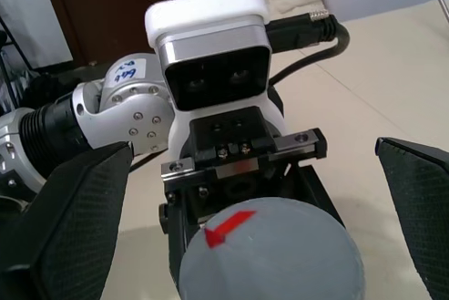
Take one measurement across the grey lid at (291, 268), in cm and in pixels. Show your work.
True span ≈ 4.9 cm
Edges: (180, 268), (363, 268)
Apparent span = 363 - 180 = 183 px
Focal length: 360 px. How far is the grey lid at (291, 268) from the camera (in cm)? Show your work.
Distance from the camera = focal length * true span / apparent span = 360 * 4.9 / 183 = 9.6 cm
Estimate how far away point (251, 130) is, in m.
0.16
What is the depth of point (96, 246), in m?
0.07
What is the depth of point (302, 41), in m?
0.15
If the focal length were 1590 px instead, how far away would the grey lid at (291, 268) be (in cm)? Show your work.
Distance from the camera = focal length * true span / apparent span = 1590 * 4.9 / 183 = 42.6 cm
